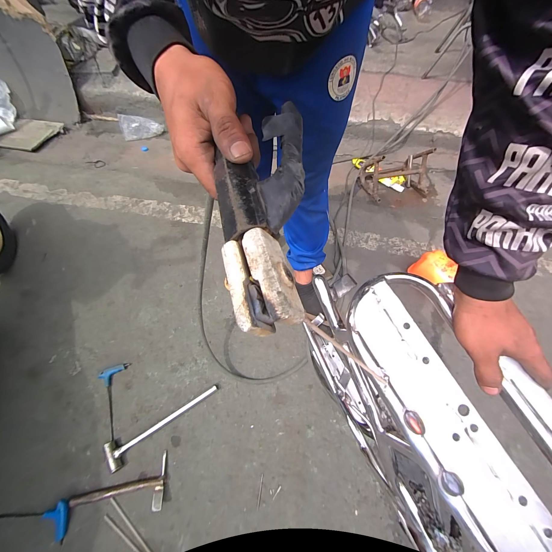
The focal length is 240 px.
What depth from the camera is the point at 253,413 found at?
0.70 metres

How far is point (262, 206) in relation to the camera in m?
0.16

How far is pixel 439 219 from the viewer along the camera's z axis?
1105 millimetres

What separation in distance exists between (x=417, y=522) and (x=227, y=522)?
467 mm

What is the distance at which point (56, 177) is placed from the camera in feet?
3.82

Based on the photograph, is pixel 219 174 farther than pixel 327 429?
No

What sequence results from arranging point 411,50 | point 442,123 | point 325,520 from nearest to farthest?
point 325,520
point 442,123
point 411,50

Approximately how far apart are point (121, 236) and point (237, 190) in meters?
1.05

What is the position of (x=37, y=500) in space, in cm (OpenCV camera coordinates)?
(-58.0, 54.6, 58.0)

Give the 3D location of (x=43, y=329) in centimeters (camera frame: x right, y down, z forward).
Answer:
(-78.7, 18.1, 80.6)

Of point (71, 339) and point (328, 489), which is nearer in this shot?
point (328, 489)

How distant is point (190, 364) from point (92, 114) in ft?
5.27

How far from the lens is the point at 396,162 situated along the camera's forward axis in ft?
4.21

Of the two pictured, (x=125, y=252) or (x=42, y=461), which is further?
(x=125, y=252)

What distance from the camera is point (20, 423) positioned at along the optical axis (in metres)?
0.67

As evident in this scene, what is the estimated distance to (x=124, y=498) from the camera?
1.937ft

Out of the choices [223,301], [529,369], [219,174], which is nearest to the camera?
[219,174]

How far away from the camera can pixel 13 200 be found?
1.09 metres

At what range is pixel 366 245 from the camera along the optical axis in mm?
1000

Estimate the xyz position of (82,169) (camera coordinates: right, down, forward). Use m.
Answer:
(-0.998, -0.549, 1.227)

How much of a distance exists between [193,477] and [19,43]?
6.640 feet

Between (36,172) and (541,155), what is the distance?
5.720 feet

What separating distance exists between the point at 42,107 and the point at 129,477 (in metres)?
1.86
